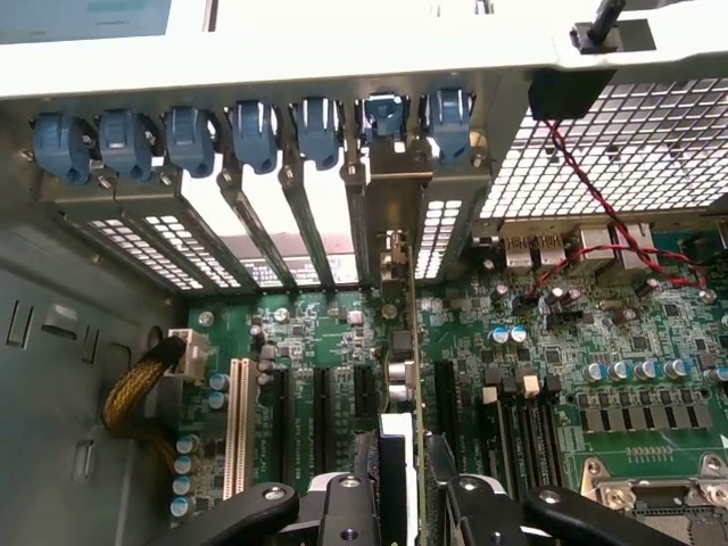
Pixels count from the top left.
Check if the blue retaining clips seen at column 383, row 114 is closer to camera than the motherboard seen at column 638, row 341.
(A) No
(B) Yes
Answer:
(B) Yes
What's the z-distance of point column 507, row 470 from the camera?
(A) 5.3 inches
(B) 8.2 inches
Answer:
(B) 8.2 inches
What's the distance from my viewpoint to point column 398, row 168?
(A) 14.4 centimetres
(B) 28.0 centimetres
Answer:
(A) 14.4 centimetres
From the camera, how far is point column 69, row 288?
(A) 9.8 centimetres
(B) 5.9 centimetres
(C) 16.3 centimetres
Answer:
(C) 16.3 centimetres
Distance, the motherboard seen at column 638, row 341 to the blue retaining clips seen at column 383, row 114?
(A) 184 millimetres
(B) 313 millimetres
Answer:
(A) 184 millimetres
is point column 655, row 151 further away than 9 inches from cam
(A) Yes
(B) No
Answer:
(B) No
